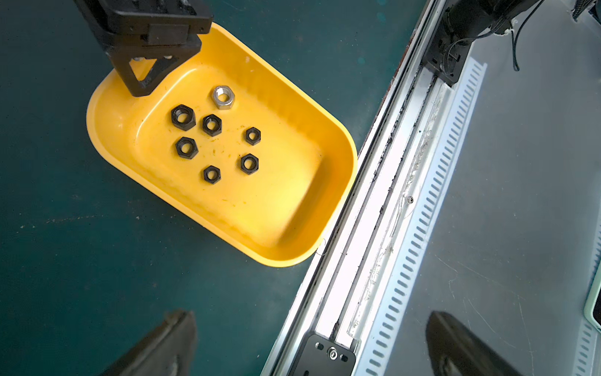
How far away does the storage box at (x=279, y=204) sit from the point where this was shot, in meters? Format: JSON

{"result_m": 0.309}

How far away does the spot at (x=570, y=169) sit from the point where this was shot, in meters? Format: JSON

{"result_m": 0.440}

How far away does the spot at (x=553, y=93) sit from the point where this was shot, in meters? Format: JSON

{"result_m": 0.453}

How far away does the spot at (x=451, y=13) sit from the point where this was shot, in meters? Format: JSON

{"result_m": 0.387}

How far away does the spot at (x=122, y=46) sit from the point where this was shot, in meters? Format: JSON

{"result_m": 0.161}

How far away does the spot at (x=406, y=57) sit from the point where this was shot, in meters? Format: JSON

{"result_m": 0.384}

